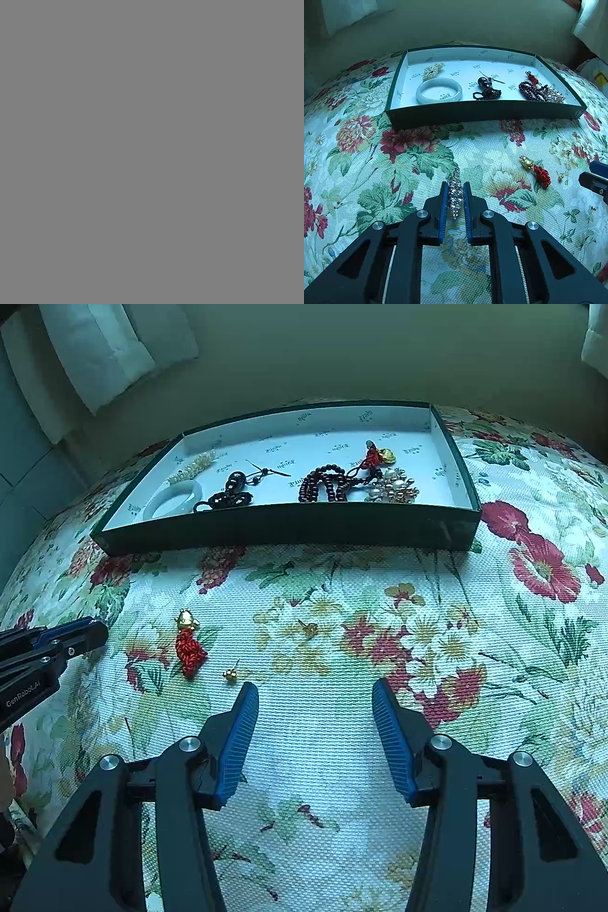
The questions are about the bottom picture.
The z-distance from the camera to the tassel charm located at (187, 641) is 6.2in.
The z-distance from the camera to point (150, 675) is 6.4in.
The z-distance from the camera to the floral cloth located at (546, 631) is 4.8in.
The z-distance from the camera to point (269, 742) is 5.0in.
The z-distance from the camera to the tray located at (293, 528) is 7.1in.
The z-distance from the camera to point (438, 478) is 8.2in.
